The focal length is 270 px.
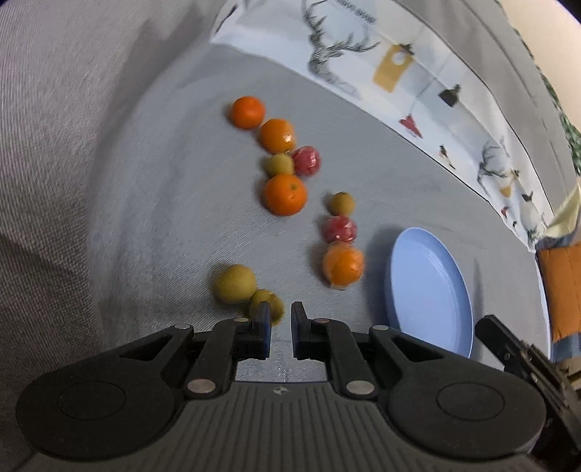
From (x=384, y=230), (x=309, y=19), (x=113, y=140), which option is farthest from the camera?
(x=309, y=19)

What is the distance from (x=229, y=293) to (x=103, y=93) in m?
0.14

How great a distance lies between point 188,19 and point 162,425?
262 mm

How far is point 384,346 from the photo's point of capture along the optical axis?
0.08m

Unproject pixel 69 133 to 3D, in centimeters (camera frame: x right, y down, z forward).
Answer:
(-7.1, -3.6, 6.3)

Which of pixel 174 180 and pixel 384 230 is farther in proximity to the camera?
pixel 384 230

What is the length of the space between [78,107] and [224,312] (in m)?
0.16

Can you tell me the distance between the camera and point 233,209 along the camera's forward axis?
22.5 cm

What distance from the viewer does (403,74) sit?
480 millimetres

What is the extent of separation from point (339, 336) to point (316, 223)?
186 millimetres

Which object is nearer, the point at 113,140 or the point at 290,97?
the point at 113,140

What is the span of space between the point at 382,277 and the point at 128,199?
260 millimetres

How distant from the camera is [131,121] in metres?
0.18

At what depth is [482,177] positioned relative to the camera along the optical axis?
677 millimetres

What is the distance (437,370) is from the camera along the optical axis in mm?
61

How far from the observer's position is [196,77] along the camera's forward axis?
269 mm

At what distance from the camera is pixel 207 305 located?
18.1 cm

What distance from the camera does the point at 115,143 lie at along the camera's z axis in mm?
161

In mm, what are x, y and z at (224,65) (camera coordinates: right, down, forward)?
(-80, -242, 306)

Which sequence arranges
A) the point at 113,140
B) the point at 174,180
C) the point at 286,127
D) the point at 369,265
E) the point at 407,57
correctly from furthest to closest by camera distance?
the point at 407,57, the point at 369,265, the point at 286,127, the point at 174,180, the point at 113,140

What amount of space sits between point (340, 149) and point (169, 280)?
0.28 m

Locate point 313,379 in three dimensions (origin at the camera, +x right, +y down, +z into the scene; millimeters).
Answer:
(24, 110, 197)

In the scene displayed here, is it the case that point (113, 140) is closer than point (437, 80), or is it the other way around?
point (113, 140)
